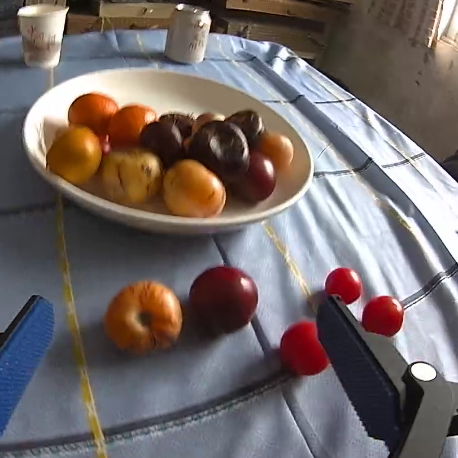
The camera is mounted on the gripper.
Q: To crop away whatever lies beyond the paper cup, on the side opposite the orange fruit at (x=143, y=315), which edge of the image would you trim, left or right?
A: Left.
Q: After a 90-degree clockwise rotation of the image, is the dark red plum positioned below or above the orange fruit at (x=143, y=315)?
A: Below.
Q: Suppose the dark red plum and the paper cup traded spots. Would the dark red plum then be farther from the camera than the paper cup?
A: Yes.
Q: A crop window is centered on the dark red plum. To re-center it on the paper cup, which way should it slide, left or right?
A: Left.
